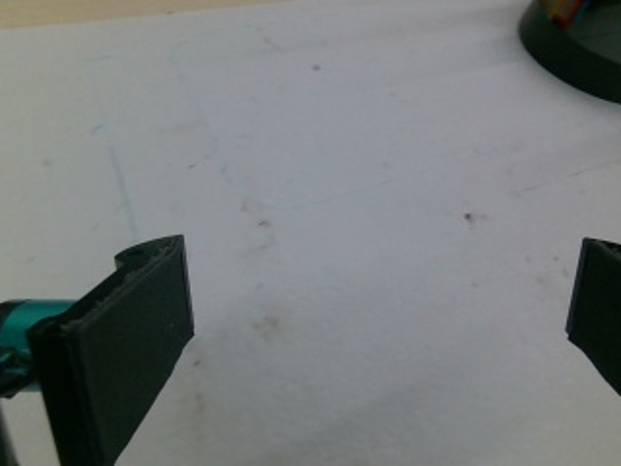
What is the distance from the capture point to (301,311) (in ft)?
0.639

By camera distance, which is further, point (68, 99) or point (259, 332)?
point (68, 99)

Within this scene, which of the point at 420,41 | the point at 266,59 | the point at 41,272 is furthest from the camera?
the point at 420,41

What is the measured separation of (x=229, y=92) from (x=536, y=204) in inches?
8.12

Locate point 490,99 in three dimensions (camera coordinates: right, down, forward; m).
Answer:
(0.133, -0.099, 0.303)

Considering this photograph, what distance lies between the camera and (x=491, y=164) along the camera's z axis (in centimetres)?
26.3

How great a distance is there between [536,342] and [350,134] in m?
0.159

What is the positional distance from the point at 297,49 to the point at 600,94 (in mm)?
240

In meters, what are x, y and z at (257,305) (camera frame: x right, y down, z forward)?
(-0.024, 0.033, 0.194)

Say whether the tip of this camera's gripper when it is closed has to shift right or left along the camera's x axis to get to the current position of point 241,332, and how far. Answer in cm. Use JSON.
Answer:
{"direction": "left", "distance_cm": 4.7}

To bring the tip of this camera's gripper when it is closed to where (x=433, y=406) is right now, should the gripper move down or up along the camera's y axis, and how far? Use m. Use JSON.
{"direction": "down", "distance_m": 0.066}

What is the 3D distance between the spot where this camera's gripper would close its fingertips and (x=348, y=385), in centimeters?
8.5

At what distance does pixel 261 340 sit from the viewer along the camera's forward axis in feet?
0.608

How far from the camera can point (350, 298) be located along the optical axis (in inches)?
7.89

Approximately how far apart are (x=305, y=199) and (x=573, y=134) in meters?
0.206

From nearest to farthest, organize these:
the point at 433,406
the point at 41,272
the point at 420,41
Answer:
the point at 433,406 < the point at 41,272 < the point at 420,41

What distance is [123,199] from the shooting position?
22.3 cm

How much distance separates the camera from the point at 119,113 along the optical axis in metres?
0.258

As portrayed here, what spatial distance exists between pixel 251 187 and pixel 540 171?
7.25 inches

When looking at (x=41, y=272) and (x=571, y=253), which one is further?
(x=571, y=253)

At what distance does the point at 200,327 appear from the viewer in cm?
18.6

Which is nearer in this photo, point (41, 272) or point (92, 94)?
point (41, 272)

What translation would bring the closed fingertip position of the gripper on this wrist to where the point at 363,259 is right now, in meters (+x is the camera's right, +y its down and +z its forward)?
(0.010, 0.006, 0.101)

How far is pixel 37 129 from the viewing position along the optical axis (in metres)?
0.245

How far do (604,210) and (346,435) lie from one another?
0.210 metres

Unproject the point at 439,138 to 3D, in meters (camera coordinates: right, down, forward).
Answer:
(0.085, -0.062, 0.272)

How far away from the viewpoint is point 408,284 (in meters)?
0.207
